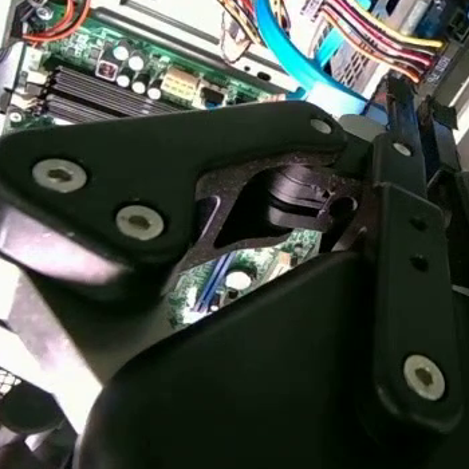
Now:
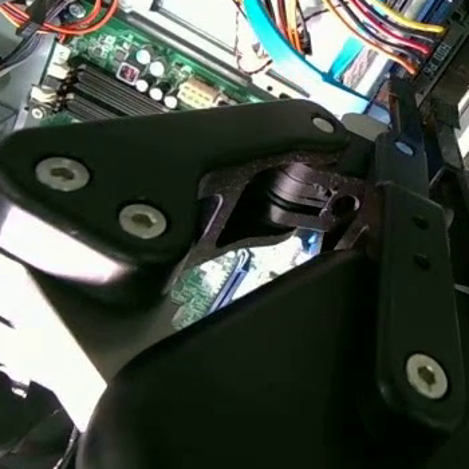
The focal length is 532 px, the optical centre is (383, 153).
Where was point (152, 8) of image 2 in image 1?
[121, 2]
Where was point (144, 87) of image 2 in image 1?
[125, 82]
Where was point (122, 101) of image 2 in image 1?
[103, 97]
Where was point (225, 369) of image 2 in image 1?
on the gripper
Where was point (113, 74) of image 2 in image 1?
[91, 72]
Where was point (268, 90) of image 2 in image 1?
[246, 70]
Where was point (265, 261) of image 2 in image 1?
hidden
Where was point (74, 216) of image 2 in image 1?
on the gripper
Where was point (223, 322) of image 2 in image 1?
on the gripper
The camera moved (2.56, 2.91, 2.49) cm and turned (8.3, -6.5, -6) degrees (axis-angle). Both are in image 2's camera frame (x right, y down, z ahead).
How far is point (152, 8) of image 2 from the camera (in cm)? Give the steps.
Match in image 1: (121, 2)
Lens distortion: small
Without the rotation = (121, 2) rotated by (-8.3, 6.5, 6) degrees = (211, 66)
Parallax in x = 211 - 152 = 59 px
Pixels from centre = 211 - 383 = -172 px
Depth = (focal length × move right - pixels from centre × move ahead) / parallax = (532 × 2.56 - (-172) × 2.49) / 59 = (1361.92 - (-428.28)) / 59 = 1790.2 / 59 = 30.3 cm
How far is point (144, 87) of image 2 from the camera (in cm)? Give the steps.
Match in image 1: (125, 82)
Lens distortion: small
Without the rotation = (125, 82) rotated by (-8.3, 6.5, 6) degrees = (203, 139)
Parallax in x = 203 - 144 = 59 px
Pixels from centre = 203 - 383 = -180 px
Depth = (focal length × move right - pixels from centre × move ahead) / parallax = (532 × 2.56 - (-180) × 2.49) / 59 = (1361.92 - (-448.2)) / 59 = 1810.12 / 59 = 30.7 cm
